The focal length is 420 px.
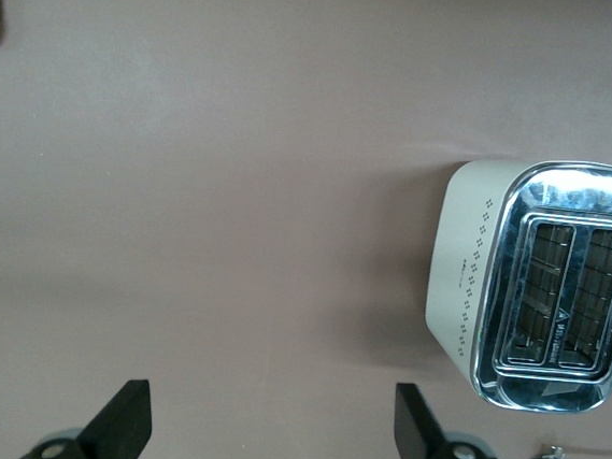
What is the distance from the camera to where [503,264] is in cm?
38.3

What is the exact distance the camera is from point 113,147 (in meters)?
0.53

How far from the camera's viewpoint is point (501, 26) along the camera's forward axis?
1.687 feet

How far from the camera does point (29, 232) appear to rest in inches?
21.54

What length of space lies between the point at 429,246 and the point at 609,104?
288 mm

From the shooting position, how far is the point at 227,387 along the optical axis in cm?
59.2

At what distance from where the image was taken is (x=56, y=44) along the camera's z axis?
1.667 ft

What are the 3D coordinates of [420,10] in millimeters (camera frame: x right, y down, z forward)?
(138, -266, 509)

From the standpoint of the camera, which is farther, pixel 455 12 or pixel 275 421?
pixel 275 421

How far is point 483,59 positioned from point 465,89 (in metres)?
0.04

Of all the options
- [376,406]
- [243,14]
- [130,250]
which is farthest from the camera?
[376,406]

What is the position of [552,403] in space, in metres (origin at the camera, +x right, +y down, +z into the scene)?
(0.251, 0.177, 0.416)

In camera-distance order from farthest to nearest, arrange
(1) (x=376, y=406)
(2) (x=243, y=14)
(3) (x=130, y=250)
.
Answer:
1. (1) (x=376, y=406)
2. (3) (x=130, y=250)
3. (2) (x=243, y=14)

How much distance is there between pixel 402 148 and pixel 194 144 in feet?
0.88

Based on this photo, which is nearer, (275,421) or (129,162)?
(129,162)

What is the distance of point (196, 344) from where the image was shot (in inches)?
22.81

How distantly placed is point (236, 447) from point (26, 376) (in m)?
0.32

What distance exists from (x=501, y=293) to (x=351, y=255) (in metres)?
0.21

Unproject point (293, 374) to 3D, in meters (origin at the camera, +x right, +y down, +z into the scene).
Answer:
(-0.018, 0.208, 0.590)

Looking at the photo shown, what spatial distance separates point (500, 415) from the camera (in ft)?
2.00

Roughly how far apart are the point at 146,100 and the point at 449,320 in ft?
1.49

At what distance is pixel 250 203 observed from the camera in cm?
54.7

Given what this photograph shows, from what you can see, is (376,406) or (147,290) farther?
(376,406)
